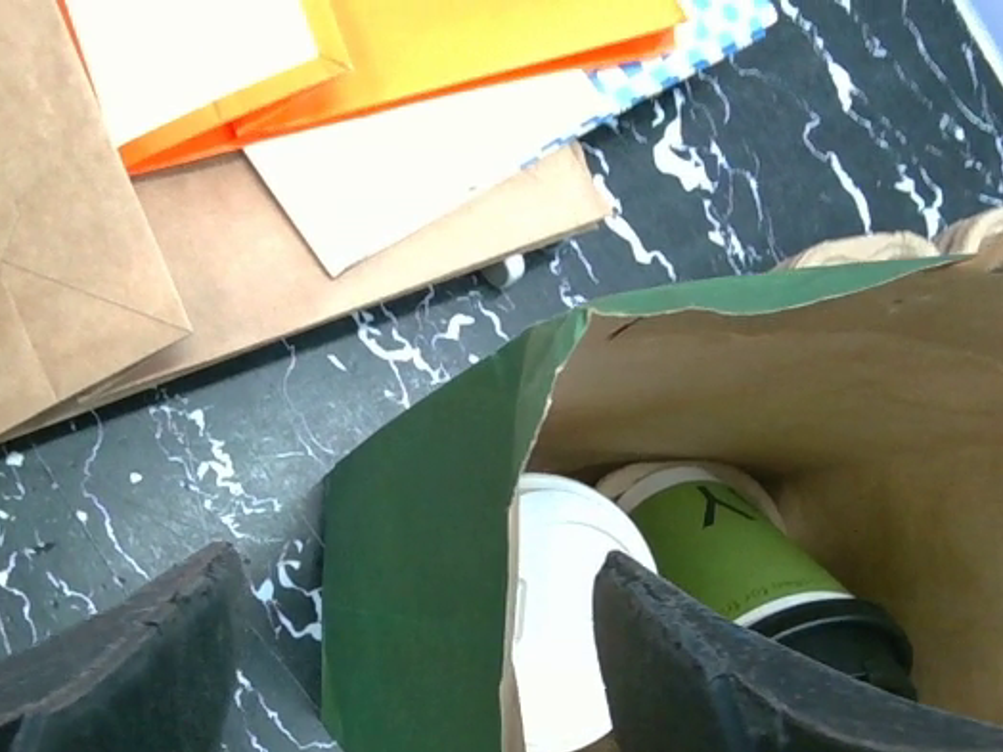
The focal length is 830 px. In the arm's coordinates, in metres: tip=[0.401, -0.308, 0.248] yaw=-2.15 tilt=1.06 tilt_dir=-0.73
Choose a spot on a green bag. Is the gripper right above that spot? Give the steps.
Green bag: pixel (988, 425)
Going straight down, the gripper lands at: (287, 589)
Error right in the image: about 0.191 m
Error up in the image: about 0.047 m
Image right, in the arm's axes = (cos(yaw), sin(yaw)) = (cos(-2.15), sin(-2.15)) = (-0.547, -0.837)
Image up, in the arm's axes = (-sin(yaw), cos(yaw)) = (0.837, -0.547)
Move = error right * image right + error up * image up = 0.191 * (-0.547, -0.837) + 0.047 * (0.837, -0.547) = (-0.065, -0.186) m
Target = tip + move = (0.401, -0.308) + (-0.065, -0.186) = (0.336, -0.494) m
Length of the move = sqrt((-0.065)^2 + (-0.186)^2) = 0.197 m
Lined up (within 0.02 m)? 0.197 >= 0.02, so no
